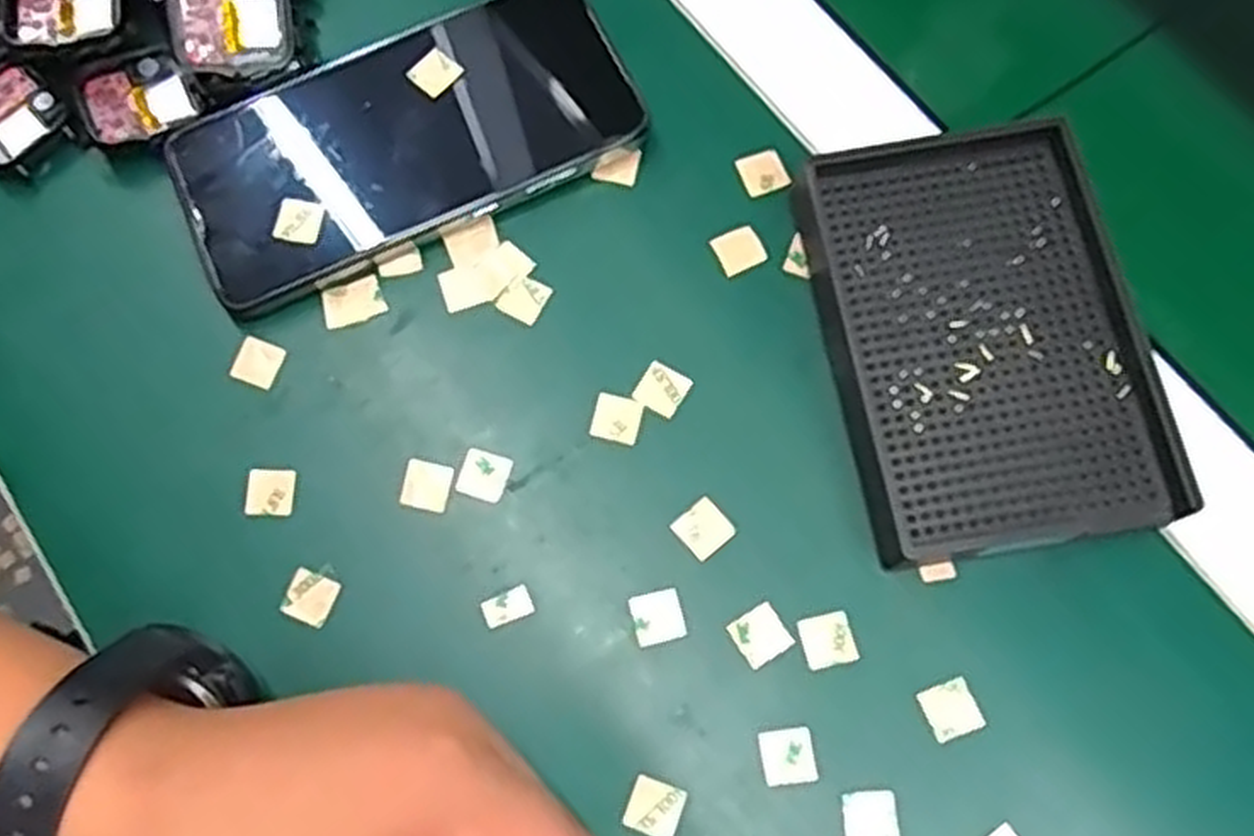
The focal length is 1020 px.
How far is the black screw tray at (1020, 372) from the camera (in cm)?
33.0
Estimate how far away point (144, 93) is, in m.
0.372
